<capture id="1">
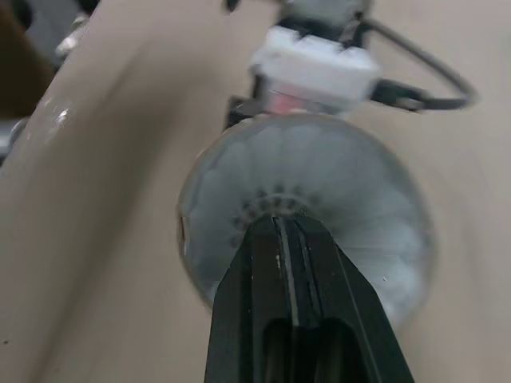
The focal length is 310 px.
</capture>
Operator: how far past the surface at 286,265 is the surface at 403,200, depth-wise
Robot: 2.7 centimetres
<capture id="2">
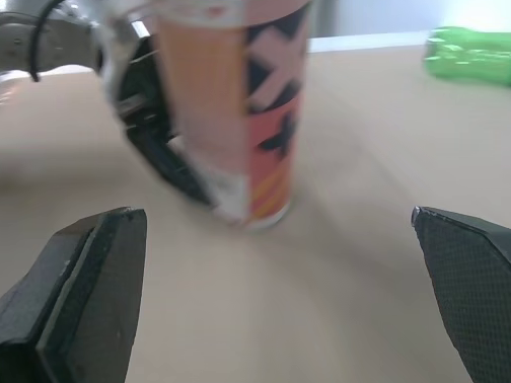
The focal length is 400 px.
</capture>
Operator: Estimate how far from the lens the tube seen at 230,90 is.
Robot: 17.5 centimetres
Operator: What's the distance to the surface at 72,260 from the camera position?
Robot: 6.6 centimetres
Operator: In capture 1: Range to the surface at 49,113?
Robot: 27.1 centimetres
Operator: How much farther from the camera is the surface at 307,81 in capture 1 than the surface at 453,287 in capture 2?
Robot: 4.6 centimetres
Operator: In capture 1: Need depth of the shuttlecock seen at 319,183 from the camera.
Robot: 10.1 centimetres
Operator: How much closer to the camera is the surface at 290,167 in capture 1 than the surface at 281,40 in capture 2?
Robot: 6.5 centimetres
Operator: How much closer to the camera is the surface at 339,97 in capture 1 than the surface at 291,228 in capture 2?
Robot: 11.6 centimetres
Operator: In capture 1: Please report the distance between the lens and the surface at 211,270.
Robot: 9.6 centimetres
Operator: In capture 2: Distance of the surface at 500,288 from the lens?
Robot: 7.1 centimetres
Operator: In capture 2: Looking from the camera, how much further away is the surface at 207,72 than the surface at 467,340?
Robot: 8.8 centimetres
